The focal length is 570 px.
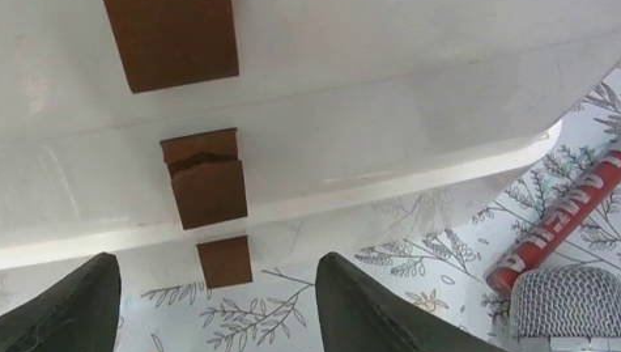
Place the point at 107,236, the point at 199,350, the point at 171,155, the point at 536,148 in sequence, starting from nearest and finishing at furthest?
the point at 171,155 < the point at 107,236 < the point at 536,148 < the point at 199,350

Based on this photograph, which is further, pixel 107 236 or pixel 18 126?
pixel 107 236

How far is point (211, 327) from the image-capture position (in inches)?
10.25

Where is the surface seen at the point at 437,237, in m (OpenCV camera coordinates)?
(0.060, 0.030, 0.288)

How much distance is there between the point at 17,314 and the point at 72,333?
0.010 metres

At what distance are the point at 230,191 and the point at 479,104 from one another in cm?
7.2

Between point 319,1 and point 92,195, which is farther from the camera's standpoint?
point 92,195

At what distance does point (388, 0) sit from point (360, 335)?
0.062 m

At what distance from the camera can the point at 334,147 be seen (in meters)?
0.165

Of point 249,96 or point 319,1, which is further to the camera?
point 249,96

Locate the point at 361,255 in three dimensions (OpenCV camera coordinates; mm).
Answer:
(23, 39, 281)

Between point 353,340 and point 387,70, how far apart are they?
61 mm

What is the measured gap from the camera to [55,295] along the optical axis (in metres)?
0.103

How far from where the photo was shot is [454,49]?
13.2 cm

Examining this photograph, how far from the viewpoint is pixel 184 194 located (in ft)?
0.487

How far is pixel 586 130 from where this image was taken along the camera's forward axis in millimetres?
319

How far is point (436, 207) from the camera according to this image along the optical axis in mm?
241

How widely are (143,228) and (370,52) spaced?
10.7 cm

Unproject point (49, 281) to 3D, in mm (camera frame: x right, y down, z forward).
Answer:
(-104, 42, 211)

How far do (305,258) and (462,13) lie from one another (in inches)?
6.61

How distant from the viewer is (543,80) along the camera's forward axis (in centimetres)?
15.9

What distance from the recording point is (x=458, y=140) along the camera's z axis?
186 mm

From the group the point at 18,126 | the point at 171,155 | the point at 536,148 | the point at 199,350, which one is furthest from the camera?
the point at 199,350
